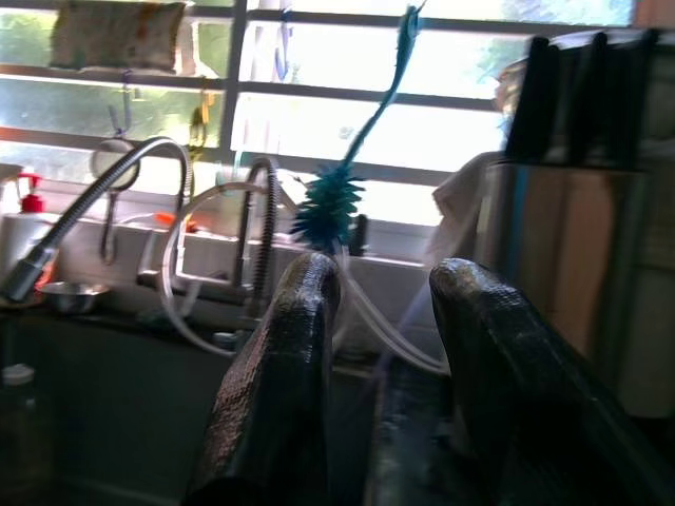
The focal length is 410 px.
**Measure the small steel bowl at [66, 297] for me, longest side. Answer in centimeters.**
7.5 centimeters

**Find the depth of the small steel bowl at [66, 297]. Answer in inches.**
22.5 inches

